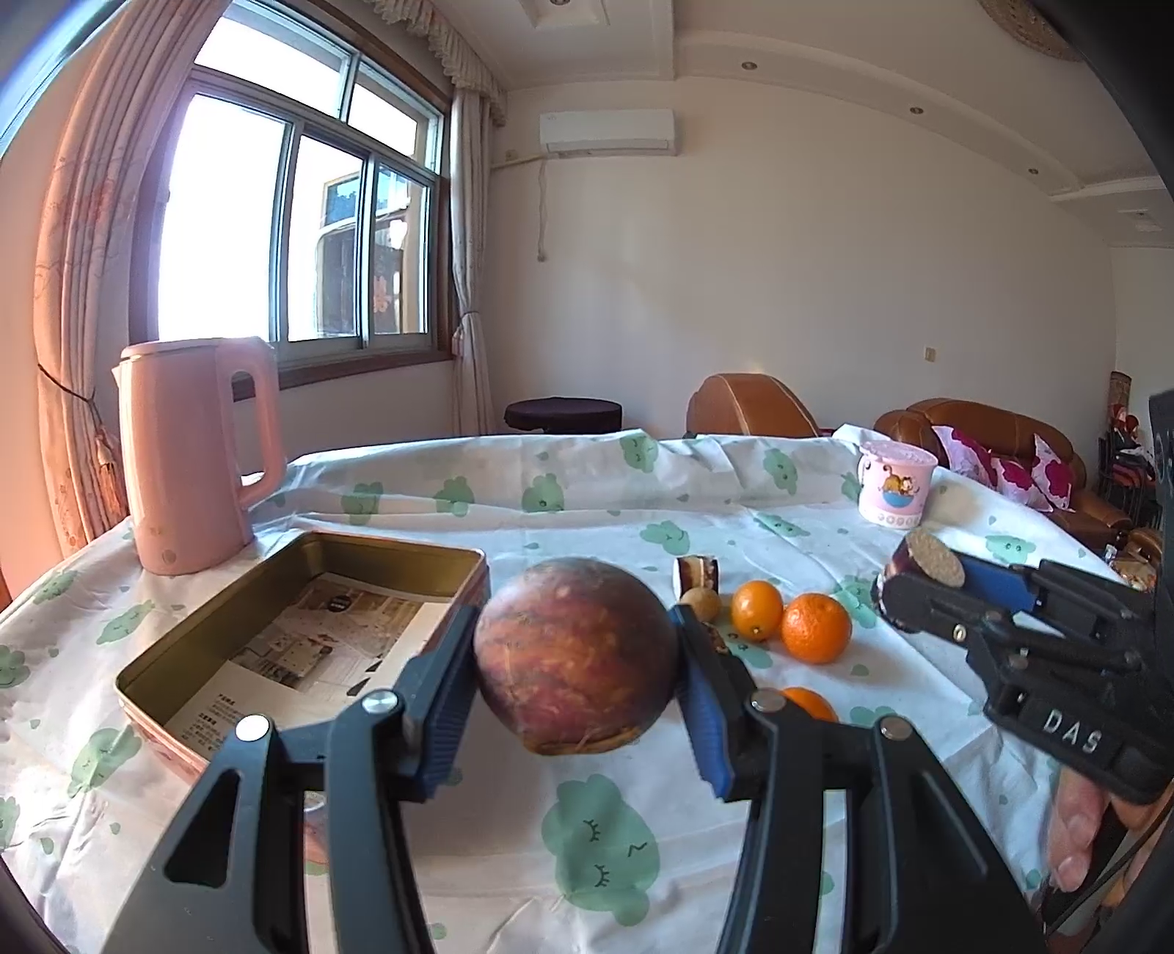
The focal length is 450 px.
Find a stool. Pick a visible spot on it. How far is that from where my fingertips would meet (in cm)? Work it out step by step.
Where the fingertips would meet: pixel (573, 619), depth ~ 13.1 cm
Stool: pixel (552, 415), depth ~ 208.7 cm
Forward = object depth - fingertip depth = 208.7 - 13.1 = 195.6 cm
Right of the fingertips ~ -10.5 cm
Down from the fingertips ~ -44.2 cm
Total distance = sqrt(forward**2 + right**2 + down**2) = sqrt(195.6**2 + (-10.5)**2 + (-44.2)**2) = 200.8 cm
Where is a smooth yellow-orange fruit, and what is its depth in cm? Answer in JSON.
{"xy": [756, 607], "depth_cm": 25.3}
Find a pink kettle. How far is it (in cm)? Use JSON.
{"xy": [189, 501], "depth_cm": 29.6}
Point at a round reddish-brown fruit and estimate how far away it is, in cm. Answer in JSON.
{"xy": [572, 643], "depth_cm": 8.4}
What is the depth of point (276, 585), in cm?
25.6
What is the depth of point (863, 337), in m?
2.146
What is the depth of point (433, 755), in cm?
6.8
